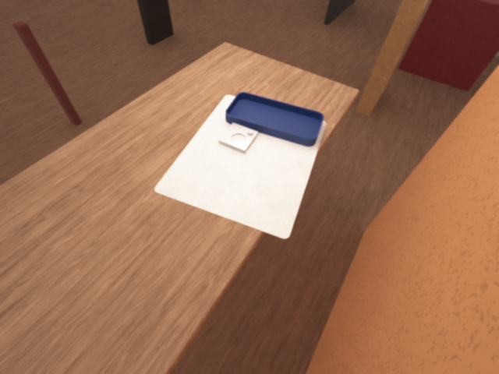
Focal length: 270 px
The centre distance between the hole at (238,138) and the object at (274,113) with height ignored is 14.1 cm.
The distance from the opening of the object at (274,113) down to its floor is 2.4 cm.
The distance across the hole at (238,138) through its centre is 4.1 cm.
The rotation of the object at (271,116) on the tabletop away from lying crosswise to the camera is 21°.
